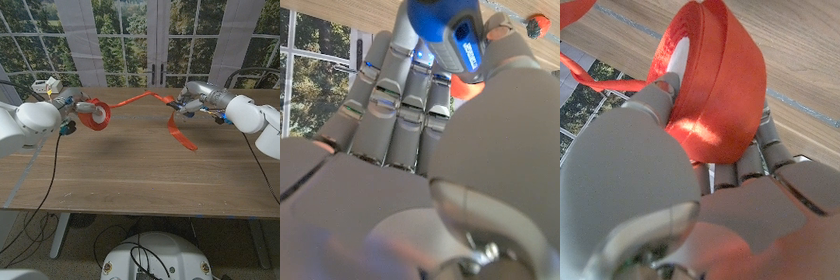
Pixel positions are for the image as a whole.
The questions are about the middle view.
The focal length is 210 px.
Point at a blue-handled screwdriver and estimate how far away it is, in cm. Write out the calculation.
Position in the image: (447, 10)
Endpoints: (410, 24), (480, 13)
Size in the image = √((480 − 410)² + (24 − 13)²) = 71 px
Real size ≈ 3.0 cm
Depth = focal length × real size ÷ size in the image = 210 × 3.0 ÷ 71 = 8.9 cm
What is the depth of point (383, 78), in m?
0.113
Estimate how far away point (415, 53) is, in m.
0.125
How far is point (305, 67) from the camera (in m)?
0.445
